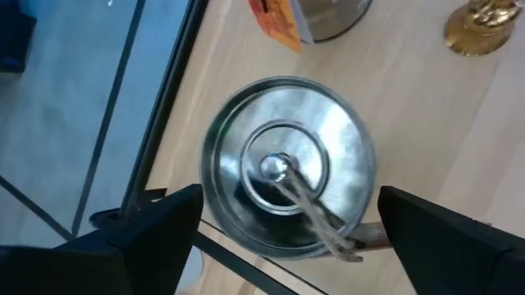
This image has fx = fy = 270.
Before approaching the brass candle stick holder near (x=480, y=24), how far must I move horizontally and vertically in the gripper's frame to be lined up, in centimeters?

Aligning the claw with the brass candle stick holder near (x=480, y=24) in the gripper's frame takes 10.3 cm right and 7.0 cm up.

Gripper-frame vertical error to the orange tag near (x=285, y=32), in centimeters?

The up/down offset of the orange tag near (x=285, y=32) from the tool axis, in the gripper frame, is 6.6 cm up.

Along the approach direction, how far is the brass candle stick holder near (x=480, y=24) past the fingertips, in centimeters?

Looks like 5.6 cm.

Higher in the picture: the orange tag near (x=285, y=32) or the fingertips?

In the picture, the orange tag near (x=285, y=32) appears higher than the fingertips.

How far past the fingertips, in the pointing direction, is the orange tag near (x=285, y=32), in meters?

It's 0.057 m.

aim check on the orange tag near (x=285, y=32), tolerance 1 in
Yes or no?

No

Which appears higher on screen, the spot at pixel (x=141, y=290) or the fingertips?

In the shot, the fingertips appear higher than the spot at pixel (x=141, y=290).

